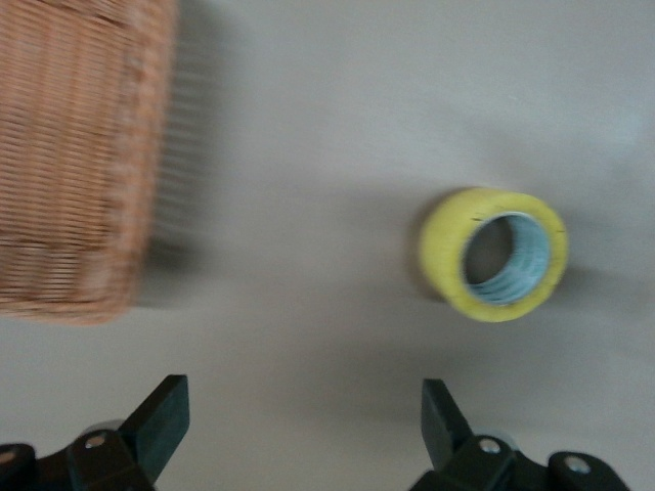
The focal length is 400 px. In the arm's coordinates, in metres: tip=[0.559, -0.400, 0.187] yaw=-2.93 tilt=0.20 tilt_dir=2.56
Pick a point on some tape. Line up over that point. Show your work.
Tape: at (493, 255)
Going straight down, the gripper lands at: (288, 274)
Offset right in the image ~ 0.187 m
Offset up in the image ~ 0.008 m
Image right, in the arm's axes = (cos(yaw), sin(yaw)) = (cos(-2.93), sin(-2.93)) = (-0.978, -0.210)
Image up, in the arm's axes = (-sin(yaw), cos(yaw)) = (0.210, -0.978)
Move = offset right * image right + offset up * image up = 0.187 * (-0.978, -0.210) + 0.008 * (0.210, -0.978) = (-0.181, -0.047) m
Goal = tip + move = (0.559, -0.400) + (-0.181, -0.047) = (0.378, -0.447) m
Distance to move = sqrt((-0.181)**2 + (-0.047)**2) = 0.187 m
Lined up before moving (within 0.02 m)? 0.187 >= 0.02, so no
